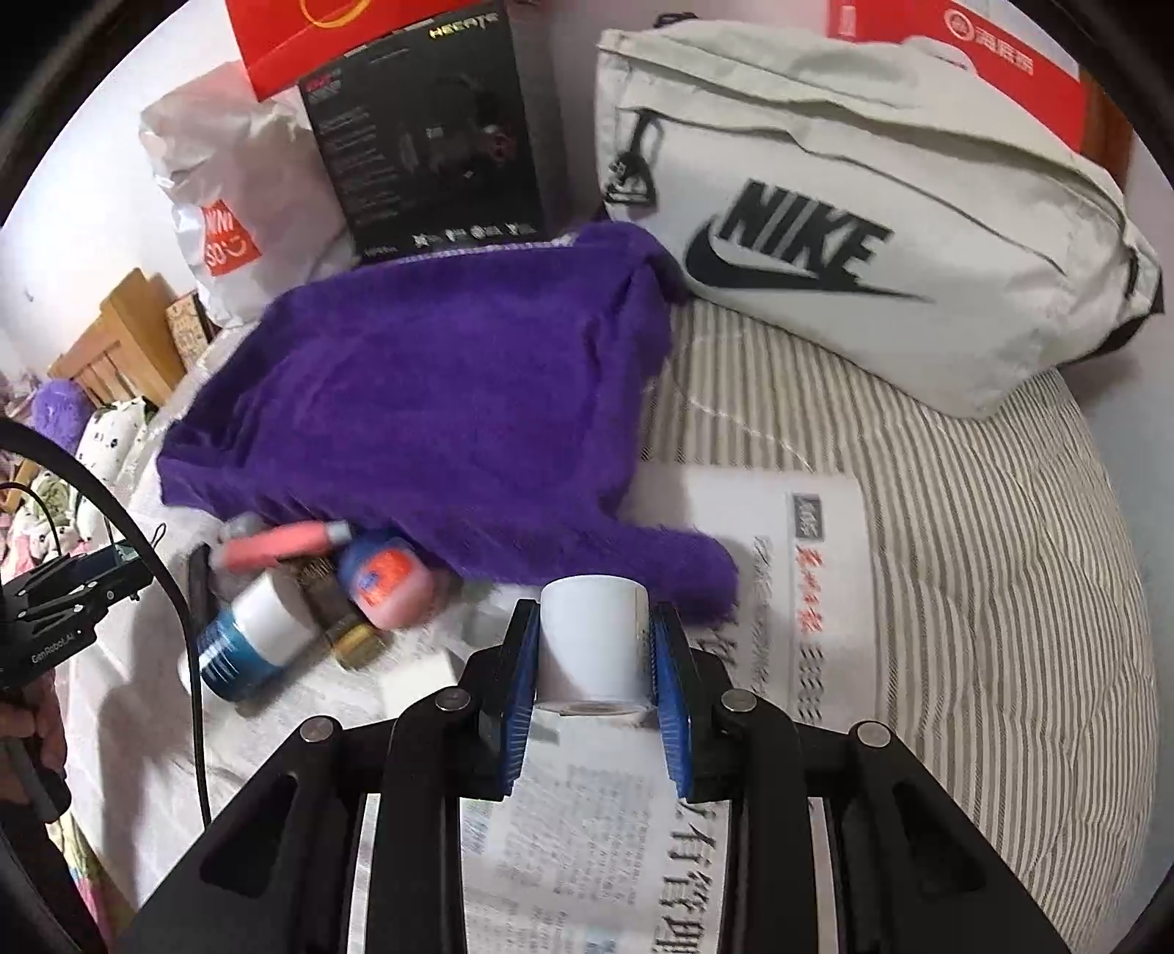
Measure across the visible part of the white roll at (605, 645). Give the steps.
Actual size ~ 2.6 cm
Edges: (539, 645), (649, 645)
Apparent size = 649 - 539 = 110 px
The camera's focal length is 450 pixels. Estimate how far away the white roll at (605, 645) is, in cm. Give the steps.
Depth = focal length * actual size / apparent size = 450 * 2.6 / 110 = 10.6 cm
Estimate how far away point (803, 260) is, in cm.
19.7
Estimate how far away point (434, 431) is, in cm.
22.7
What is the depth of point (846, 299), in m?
0.196
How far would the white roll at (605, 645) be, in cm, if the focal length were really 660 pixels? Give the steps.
Depth = focal length * actual size / apparent size = 660 * 2.6 / 110 = 15.6 cm
